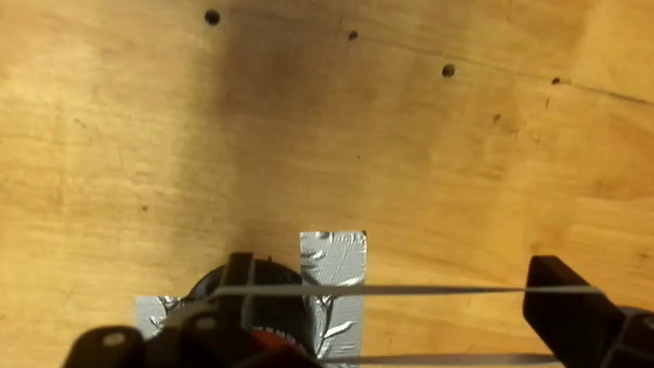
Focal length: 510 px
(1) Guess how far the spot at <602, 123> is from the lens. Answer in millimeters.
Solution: 376 mm.
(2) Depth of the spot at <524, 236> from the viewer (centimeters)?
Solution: 39.0 cm.
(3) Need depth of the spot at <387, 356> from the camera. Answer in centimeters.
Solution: 39.6 cm.
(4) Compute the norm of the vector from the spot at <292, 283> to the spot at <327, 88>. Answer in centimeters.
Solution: 13.8 cm.
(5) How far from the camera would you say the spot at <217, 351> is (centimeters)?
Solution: 10.3 cm.
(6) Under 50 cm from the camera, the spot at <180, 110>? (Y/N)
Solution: Y.
